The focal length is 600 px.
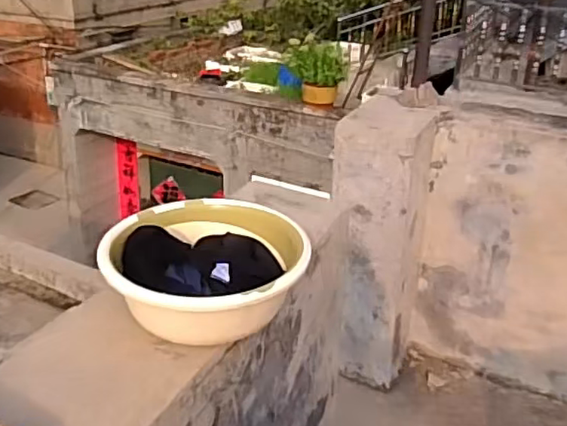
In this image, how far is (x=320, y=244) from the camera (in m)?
1.26

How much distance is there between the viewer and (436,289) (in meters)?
2.30

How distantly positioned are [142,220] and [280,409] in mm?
501

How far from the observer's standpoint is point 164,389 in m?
0.84

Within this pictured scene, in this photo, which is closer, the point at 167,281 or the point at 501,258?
the point at 167,281

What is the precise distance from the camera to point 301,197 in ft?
4.57

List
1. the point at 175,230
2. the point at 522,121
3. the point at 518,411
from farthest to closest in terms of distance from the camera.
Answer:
1. the point at 518,411
2. the point at 522,121
3. the point at 175,230

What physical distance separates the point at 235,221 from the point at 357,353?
1.35 m

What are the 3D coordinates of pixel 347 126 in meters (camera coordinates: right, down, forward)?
(0.210, -0.287, 1.945)

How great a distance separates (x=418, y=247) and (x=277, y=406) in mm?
1179

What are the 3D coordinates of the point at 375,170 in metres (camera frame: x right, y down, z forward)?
(0.297, -0.139, 1.918)

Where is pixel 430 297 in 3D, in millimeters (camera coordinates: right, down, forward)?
(557, 310, 2319)

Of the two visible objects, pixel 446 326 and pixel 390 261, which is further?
pixel 446 326

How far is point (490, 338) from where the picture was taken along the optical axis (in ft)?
7.49

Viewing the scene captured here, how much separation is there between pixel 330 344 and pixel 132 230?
0.66 metres

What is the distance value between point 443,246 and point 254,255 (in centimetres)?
135.8

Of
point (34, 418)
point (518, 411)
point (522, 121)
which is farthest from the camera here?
point (518, 411)

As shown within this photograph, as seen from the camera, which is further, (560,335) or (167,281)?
(560,335)

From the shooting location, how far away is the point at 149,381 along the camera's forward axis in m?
0.84

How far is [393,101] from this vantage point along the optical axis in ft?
6.93

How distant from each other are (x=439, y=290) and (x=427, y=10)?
3.390 feet

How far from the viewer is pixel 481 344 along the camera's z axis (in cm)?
231.2

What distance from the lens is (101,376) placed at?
2.725ft
